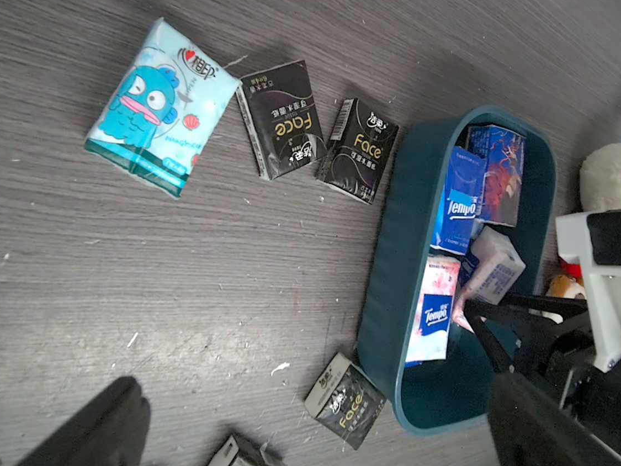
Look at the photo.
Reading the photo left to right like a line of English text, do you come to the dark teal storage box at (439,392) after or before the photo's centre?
After.

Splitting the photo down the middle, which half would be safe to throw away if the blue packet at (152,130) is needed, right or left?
Right.

